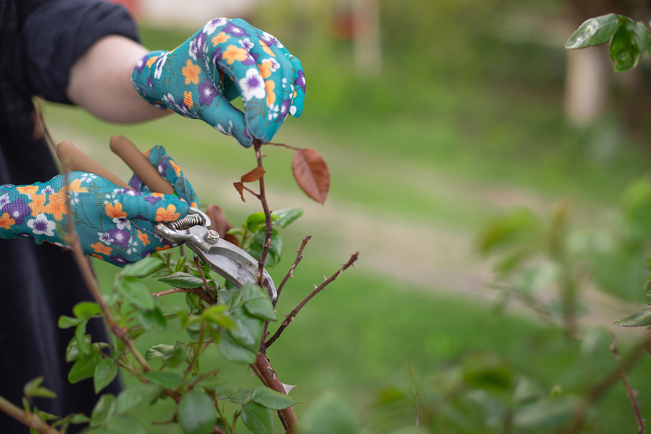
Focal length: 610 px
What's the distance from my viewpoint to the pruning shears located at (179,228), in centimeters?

48.2 centimeters.

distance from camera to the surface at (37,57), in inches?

23.6 inches.

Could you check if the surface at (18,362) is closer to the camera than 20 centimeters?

Nope.

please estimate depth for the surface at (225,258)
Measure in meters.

0.476 meters.

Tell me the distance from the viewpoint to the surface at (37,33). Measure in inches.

23.6 inches.

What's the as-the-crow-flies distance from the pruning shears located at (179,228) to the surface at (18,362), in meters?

0.240 meters.

